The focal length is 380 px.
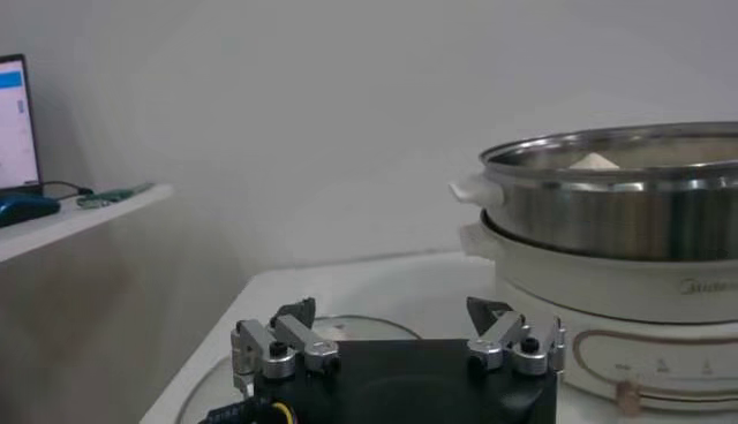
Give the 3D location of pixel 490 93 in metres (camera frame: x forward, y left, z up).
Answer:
(0.674, -0.216, 0.221)

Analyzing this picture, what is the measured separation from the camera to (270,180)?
73.9 centimetres

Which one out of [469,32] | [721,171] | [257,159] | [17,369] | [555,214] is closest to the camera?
[721,171]

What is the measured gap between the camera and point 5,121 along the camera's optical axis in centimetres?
65.4

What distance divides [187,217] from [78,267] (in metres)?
0.280

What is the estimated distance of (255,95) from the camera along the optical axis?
0.697 meters

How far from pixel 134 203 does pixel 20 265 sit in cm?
50.4

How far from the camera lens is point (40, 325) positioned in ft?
2.791

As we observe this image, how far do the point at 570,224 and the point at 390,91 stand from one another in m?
0.455

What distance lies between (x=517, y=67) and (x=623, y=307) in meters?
0.488

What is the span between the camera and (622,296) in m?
0.306

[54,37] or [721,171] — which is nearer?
[721,171]

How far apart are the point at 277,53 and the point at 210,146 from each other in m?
0.217

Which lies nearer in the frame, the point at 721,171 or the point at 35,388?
the point at 721,171

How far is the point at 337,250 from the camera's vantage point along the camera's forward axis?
76.9 centimetres

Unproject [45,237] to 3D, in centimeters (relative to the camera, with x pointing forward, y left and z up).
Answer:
(41.5, 35.7, -2.2)

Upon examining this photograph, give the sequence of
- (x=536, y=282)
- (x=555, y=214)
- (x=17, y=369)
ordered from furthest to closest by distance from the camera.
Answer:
1. (x=17, y=369)
2. (x=536, y=282)
3. (x=555, y=214)

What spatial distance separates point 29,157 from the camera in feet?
2.156

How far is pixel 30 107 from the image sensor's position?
65.9cm

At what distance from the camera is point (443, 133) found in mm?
697

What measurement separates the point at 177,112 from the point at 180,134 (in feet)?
0.133

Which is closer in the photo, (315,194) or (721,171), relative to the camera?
(721,171)

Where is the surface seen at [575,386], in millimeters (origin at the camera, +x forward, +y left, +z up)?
(349, -191, -155)
